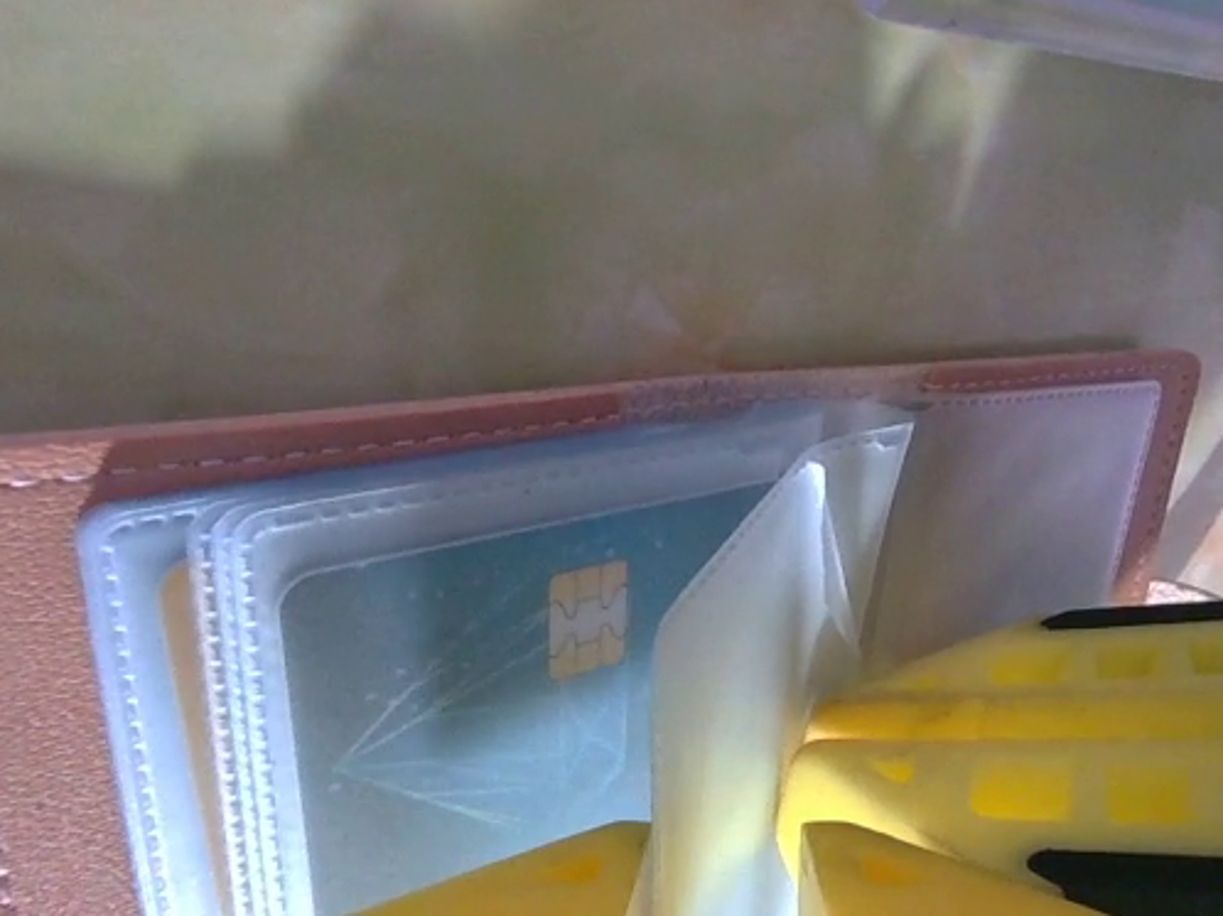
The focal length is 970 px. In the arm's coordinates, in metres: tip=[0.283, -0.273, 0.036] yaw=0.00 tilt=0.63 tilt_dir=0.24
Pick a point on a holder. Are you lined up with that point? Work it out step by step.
Holder: pixel (30, 656)
Going straight down, the gripper lands at: (685, 769)
Offset right in the image ≈ -0.053 m
Offset up in the image ≈ 0.023 m
Image right, in the arm's axes = (cos(yaw), sin(yaw)) = (cos(0.00), sin(0.00)) = (1.000, 0.000)
Image up, in the arm's axes = (-sin(yaw), cos(yaw)) = (0.000, 1.000)
Move = offset right × image right + offset up × image up = -0.053 × (1.000, 0.000) + 0.023 × (0.000, 1.000) = (-0.053, 0.023) m
Goal = tip + move = (0.283, -0.273) + (-0.053, 0.023) = (0.230, -0.250) m
Distance to move = √((-0.053)² + 0.023²) = 0.058 m
Lined up (within 0.02 m)? 0.058 ≥ 0.02, so no
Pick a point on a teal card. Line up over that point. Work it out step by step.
Teal card: pixel (472, 681)
Going straight down, the gripper lands at: (685, 769)
Offset right in the image ≈ -0.020 m
Offset up in the image ≈ 0.014 m
Image right, in the arm's axes = (cos(yaw), sin(yaw)) = (cos(0.00), sin(0.00)) = (1.000, 0.000)
Image up, in the arm's axes = (-sin(yaw), cos(yaw)) = (0.000, 1.000)
Move = offset right × image right + offset up × image up = -0.020 × (1.000, 0.000) + 0.014 × (0.000, 1.000) = (-0.020, 0.014) m
Goal = tip + move = (0.283, -0.273) + (-0.020, 0.014) = (0.263, -0.259) m
Distance to move = √((-0.020)² + 0.014²) = 0.024 m
Lined up to begin with (within 0.02 m)? 0.024 ≥ 0.02, so no
